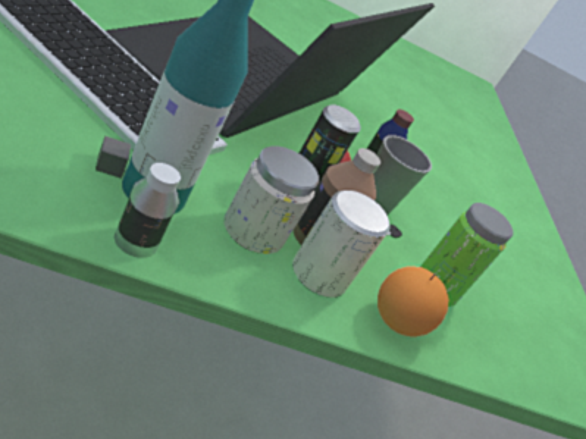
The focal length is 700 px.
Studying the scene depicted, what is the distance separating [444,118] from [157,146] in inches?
32.00

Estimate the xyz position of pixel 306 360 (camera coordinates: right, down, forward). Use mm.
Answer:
(37, 385, 1879)

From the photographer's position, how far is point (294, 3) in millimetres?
1494

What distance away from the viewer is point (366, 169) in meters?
0.81

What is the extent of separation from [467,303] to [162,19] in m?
0.66

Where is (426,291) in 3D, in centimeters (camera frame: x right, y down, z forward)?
(15.2, 8.2, 78.3)

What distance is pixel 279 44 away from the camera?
4.165 feet

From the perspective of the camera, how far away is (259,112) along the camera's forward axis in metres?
0.97

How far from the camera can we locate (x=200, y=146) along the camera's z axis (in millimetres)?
745

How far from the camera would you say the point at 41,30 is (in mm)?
939

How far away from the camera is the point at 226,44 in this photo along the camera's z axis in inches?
26.89

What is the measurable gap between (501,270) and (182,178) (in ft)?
1.77

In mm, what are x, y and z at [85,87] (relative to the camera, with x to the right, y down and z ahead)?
(-256, -163, 890)

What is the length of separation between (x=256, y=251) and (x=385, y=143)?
0.891 feet

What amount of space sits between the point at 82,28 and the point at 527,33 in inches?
42.61

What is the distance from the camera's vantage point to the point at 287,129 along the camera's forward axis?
107.5cm

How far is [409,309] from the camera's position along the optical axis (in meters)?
0.78

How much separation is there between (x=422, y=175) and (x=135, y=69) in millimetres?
416
